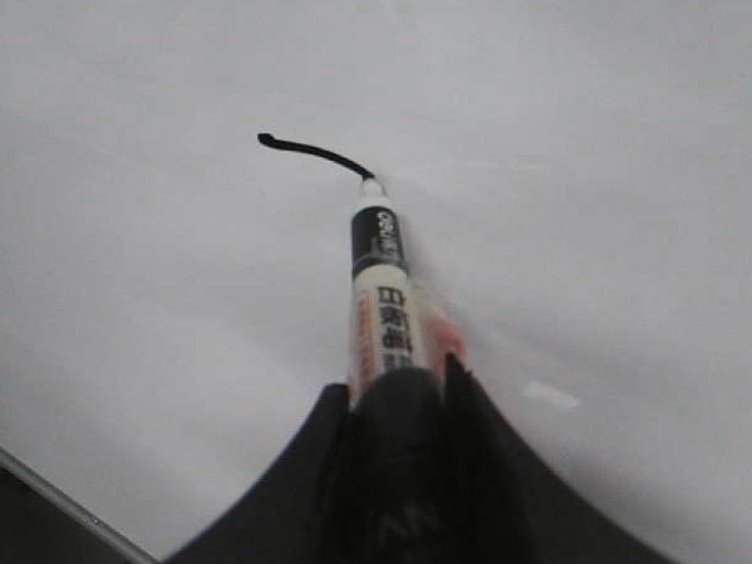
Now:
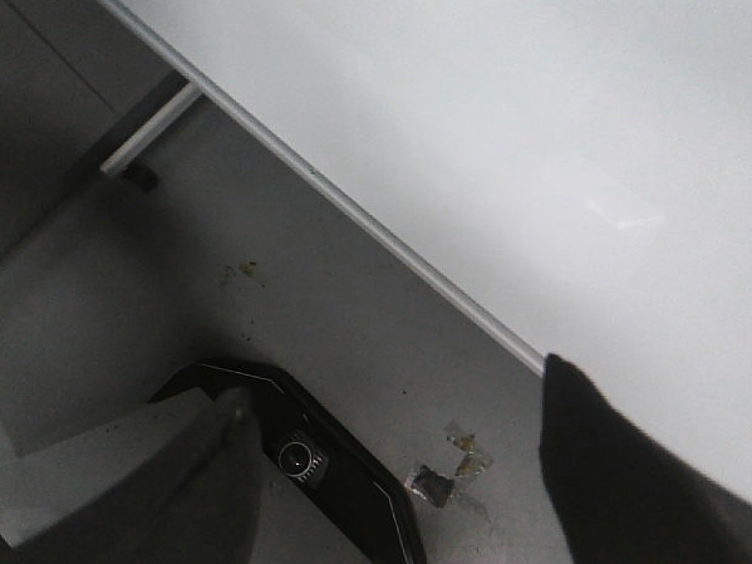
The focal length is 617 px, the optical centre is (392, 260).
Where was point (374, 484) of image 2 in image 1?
out of view
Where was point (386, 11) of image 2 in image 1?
[93, 353]
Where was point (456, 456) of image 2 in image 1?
out of view
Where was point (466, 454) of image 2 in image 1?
out of view
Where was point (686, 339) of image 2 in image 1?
out of view
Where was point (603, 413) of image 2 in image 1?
on the gripper
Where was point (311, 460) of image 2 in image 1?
out of view
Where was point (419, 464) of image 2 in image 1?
out of view
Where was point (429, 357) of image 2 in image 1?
out of view
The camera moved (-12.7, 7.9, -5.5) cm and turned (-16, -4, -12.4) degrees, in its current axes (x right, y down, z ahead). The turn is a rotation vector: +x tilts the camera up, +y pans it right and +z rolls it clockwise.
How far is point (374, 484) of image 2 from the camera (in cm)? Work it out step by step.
In image 1: out of view, so can't triangulate
Depth ≈ 99.8 cm
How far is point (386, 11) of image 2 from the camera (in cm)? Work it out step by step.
In image 1: (93, 353)
Lens distortion: small
Without the rotation = (93, 353) rotated by (16, 4, 12.4) degrees = (147, 120)
Shift in x = 147 - 386 = -239 px
Pixels from centre = 147 - 392 = -245 px
Depth = (focal length · move right - pixels from centre · move ahead) / shift = (617 · (-12.7) - (-245) · (-5.5)) / (-239) = (-7835.9 - 1347.5) / (-239) = -9183.4 / (-239) = 38.4 cm
